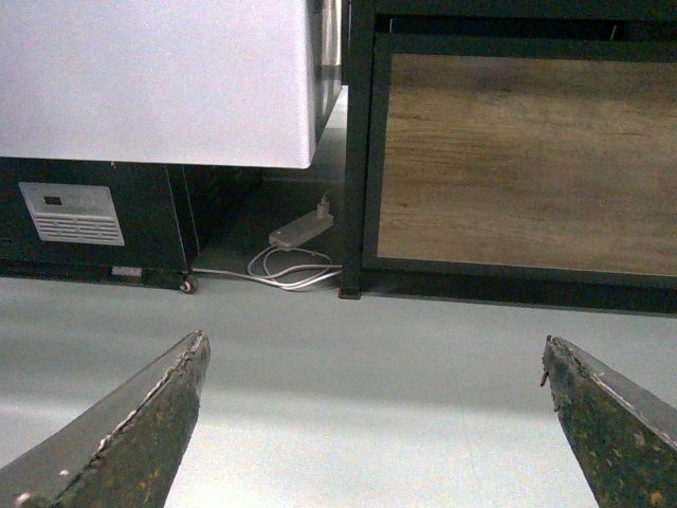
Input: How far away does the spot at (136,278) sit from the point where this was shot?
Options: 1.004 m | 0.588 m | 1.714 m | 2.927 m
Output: 1.004 m
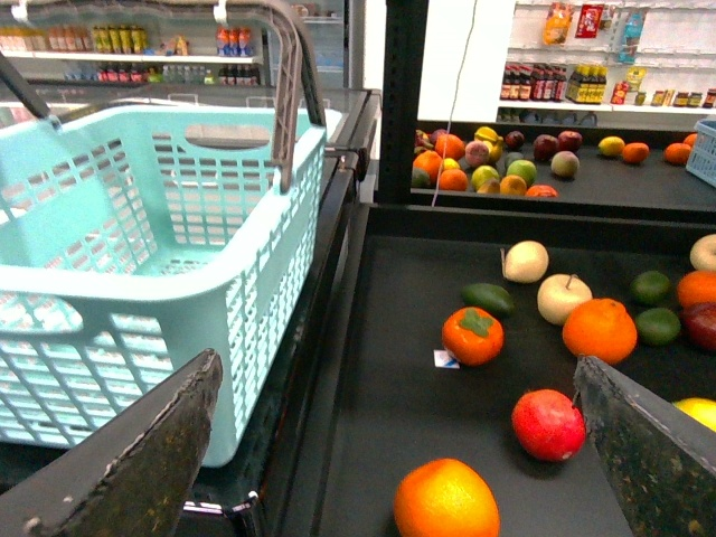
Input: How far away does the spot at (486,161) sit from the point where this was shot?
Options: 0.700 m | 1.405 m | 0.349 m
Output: 1.405 m
